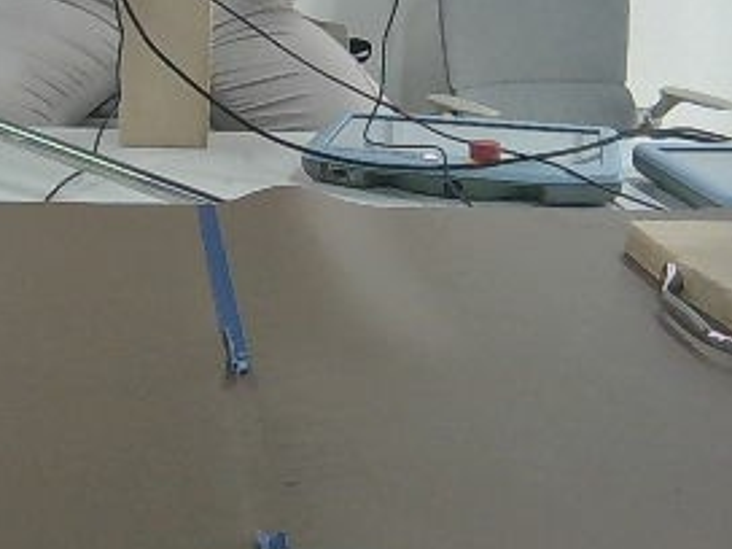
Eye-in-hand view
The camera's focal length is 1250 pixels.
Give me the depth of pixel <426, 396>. about 0.47 meters
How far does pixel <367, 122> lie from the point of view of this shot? about 1.30 meters
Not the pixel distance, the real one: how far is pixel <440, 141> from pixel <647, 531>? about 0.87 meters
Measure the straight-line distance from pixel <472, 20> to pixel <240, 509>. about 2.20 meters
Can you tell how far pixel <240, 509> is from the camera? about 0.38 meters
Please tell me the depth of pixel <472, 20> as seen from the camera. about 2.49 meters
